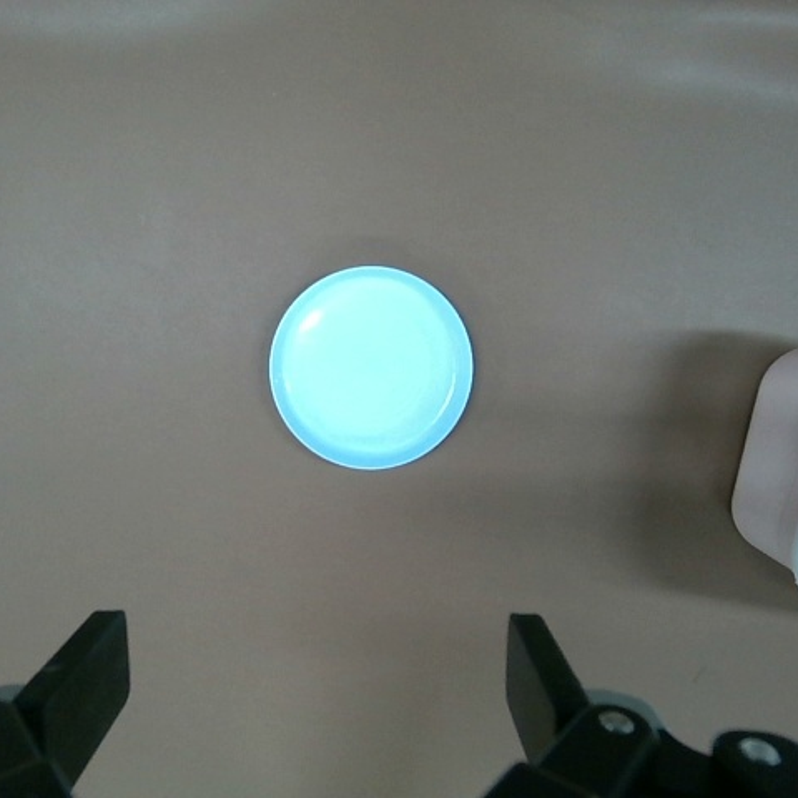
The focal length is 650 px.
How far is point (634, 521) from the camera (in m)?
0.62
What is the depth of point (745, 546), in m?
0.62
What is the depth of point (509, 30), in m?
0.57
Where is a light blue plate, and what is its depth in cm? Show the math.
Position in the image: (373, 364)
Edges: (270, 367), (471, 367)
Size in the image = 471 - 270 = 201 px
Real size ≈ 18.5 cm
Depth = focal length · real size / size in the image = 650 · 18.5 / 201 = 59.8 cm
